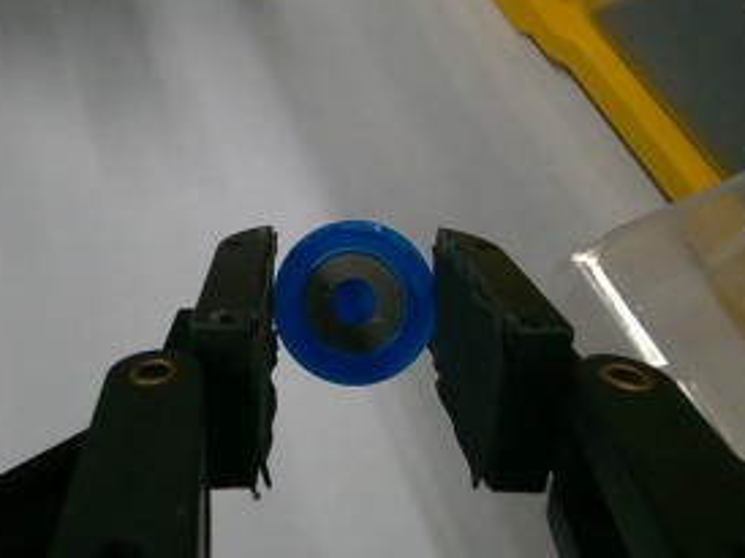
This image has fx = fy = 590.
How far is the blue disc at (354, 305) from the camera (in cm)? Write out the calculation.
Actual size ≈ 2.5 cm
Endpoints: (354, 221), (354, 385)
Size in pixels = 385 - 221 = 164 px
Depth = focal length × actual size / size in pixels = 590 × 2.5 / 164 = 9.0 cm
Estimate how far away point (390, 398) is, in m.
0.213
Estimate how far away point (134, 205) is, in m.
0.265
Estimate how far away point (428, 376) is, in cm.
21.4
